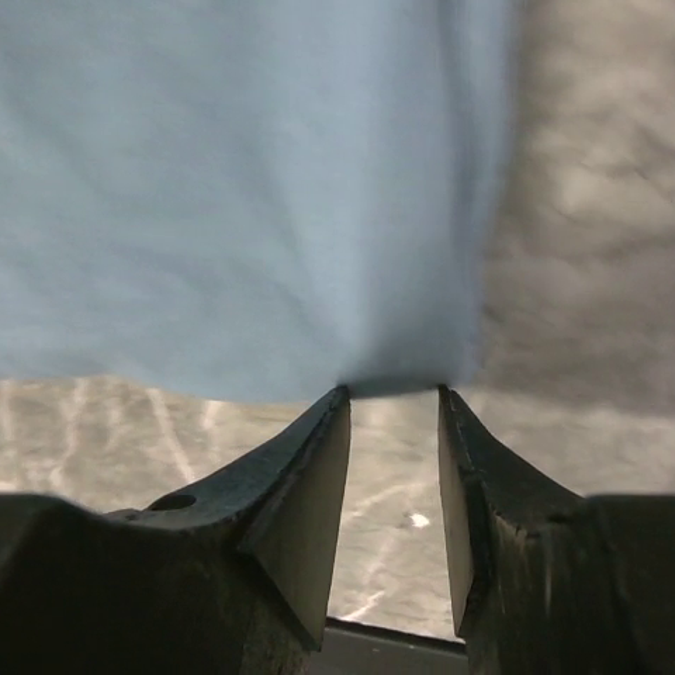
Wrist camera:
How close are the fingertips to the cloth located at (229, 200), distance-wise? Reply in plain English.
The straight-line distance between the gripper tips and the cloth located at (229, 200) is 6.8 centimeters.
